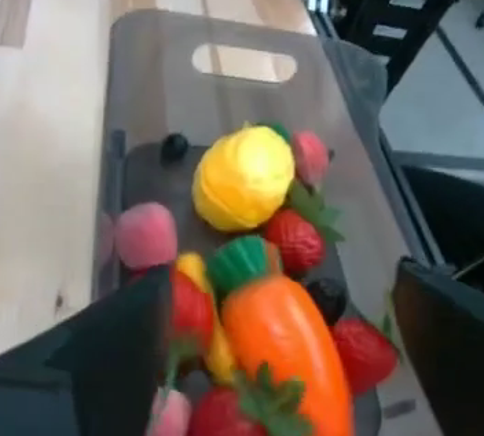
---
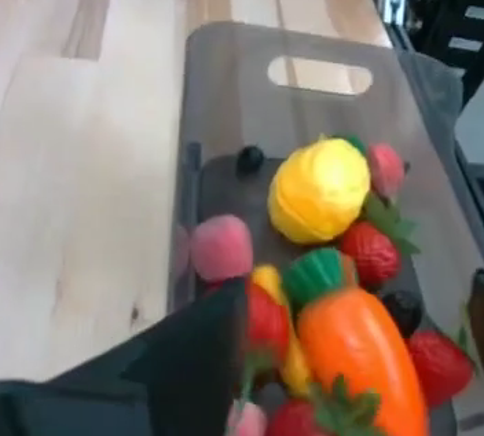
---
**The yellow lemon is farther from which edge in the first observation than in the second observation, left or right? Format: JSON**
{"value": "right"}

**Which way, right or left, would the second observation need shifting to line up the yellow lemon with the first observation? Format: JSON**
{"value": "left"}

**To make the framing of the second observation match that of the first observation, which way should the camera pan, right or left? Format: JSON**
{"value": "right"}

